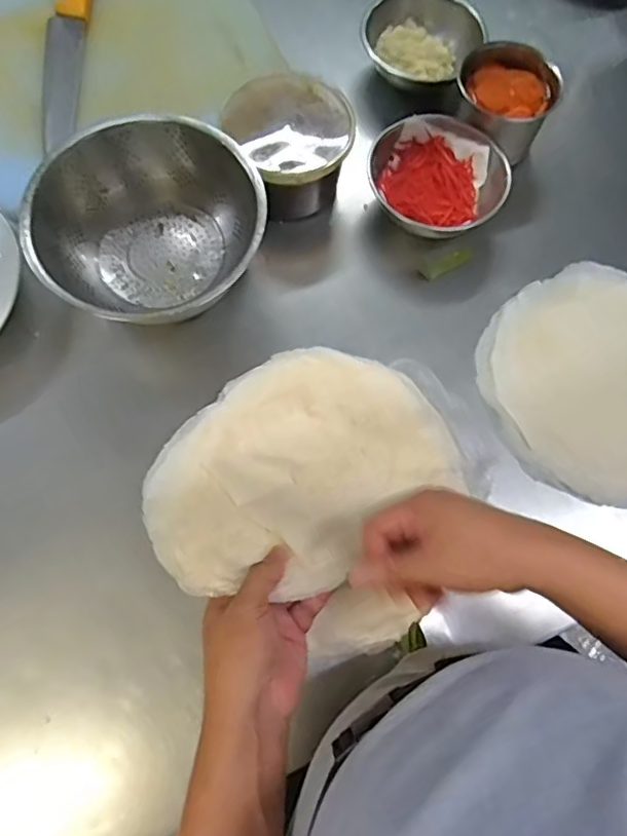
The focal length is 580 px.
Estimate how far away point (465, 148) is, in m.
0.654
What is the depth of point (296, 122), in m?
0.614
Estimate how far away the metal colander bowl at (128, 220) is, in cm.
59.3
